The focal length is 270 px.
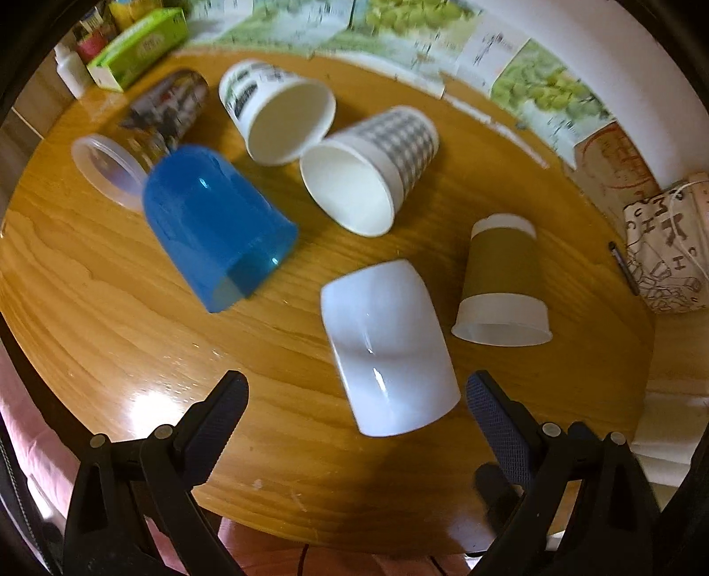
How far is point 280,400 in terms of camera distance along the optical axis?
173 millimetres

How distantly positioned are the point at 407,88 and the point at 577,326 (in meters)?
0.318

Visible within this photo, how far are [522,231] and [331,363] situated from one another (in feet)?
0.529

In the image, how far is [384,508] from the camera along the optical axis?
0.570ft

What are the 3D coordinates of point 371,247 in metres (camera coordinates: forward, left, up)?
(0.196, -0.012, 0.036)

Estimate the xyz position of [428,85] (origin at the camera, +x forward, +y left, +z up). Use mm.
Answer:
(229, -82, 236)

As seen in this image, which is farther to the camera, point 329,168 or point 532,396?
point 532,396

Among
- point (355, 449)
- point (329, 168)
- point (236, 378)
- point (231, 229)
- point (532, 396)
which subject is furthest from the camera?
point (532, 396)

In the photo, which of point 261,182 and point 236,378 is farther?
point 261,182

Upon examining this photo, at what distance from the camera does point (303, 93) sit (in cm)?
13.8

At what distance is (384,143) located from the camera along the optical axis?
13.7 cm

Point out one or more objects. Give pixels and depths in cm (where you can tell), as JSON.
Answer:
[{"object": "white cup", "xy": [388, 346], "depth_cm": 13.7}, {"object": "green box", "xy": [138, 49]}, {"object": "brown-sleeved cup", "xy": [503, 282], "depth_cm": 14.8}, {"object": "round wooden table", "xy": [111, 319]}, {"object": "blue translucent cup", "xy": [213, 226], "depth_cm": 12.2}, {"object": "checked paper cup", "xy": [370, 171]}]

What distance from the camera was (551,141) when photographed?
0.256 metres

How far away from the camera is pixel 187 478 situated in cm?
5.4

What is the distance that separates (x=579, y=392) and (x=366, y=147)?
1.078ft

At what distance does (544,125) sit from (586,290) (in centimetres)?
23.4

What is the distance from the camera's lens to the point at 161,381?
0.522 feet

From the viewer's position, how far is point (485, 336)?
0.643ft
